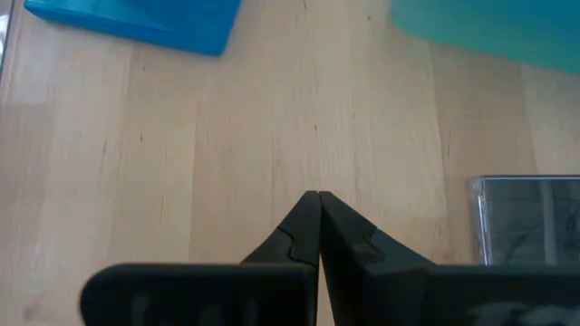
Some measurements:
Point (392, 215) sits 6.0 inches from the camera.
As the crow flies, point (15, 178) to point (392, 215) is 8.7 inches.
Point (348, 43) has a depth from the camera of 6.8 inches.
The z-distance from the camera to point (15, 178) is 6.9 inches.
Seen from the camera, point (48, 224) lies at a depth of 6.6 inches.
